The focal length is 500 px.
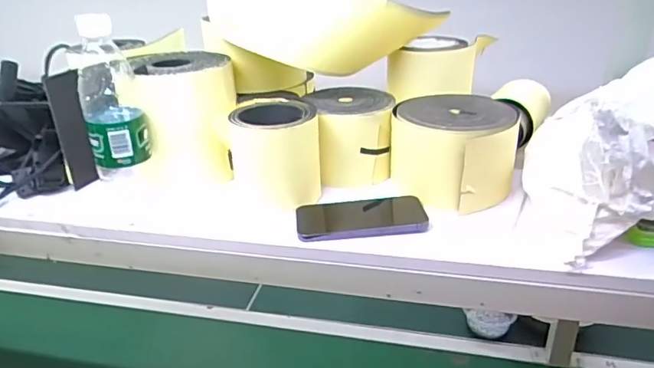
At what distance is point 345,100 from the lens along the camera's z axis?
657 millimetres

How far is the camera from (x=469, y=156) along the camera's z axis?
20.95 inches

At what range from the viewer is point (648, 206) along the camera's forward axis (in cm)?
44.7

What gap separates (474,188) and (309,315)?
0.758 meters

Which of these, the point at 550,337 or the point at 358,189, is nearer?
the point at 358,189

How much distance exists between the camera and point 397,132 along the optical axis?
61.7cm

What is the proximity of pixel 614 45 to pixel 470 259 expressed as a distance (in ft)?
1.466

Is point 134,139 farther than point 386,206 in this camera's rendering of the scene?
No

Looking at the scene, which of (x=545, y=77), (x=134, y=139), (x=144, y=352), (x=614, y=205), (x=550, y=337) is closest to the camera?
(x=614, y=205)

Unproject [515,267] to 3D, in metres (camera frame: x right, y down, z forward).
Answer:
(0.191, 0.085, 0.503)

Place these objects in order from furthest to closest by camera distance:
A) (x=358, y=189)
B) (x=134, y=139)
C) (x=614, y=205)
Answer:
(x=358, y=189) > (x=134, y=139) > (x=614, y=205)

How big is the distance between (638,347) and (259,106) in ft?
2.743

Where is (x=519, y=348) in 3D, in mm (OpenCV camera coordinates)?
(397, 338, 1020)

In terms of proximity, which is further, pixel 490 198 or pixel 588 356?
pixel 588 356

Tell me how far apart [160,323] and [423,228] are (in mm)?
1244

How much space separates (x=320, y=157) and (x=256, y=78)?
17.2cm

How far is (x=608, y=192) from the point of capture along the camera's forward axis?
47.0cm

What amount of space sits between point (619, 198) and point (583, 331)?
68.8cm

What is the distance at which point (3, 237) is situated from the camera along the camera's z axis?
0.620m

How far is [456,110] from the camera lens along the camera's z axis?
604 millimetres

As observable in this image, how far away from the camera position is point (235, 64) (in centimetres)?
69.3

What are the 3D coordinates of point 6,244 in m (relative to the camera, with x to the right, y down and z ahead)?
(-0.402, 0.076, 0.621)

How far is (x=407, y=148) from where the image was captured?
60.9cm
